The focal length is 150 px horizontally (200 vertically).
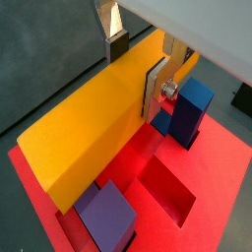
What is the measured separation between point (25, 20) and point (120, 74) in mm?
272

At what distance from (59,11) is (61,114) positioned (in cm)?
29.2

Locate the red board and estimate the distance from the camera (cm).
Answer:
(222, 187), 17.9 cm

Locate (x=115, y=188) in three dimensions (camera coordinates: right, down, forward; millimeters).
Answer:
(-6, 36, 120)

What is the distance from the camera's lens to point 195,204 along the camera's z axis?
170 mm

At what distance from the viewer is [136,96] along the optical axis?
11.7 cm

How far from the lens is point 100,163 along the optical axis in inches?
4.64

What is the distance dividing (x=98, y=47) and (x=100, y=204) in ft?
1.057

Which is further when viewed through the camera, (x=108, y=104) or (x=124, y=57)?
(x=124, y=57)

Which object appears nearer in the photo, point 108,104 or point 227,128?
point 108,104

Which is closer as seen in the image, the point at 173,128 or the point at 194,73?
the point at 173,128

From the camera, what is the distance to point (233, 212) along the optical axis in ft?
0.712

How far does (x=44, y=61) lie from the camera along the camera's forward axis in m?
0.309

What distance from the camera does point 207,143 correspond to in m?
0.207

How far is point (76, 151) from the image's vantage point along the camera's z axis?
0.094 metres

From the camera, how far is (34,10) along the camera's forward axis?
297mm

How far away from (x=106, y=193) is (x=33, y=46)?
0.942 ft

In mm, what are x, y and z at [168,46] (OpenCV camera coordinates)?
(31, -41, 104)
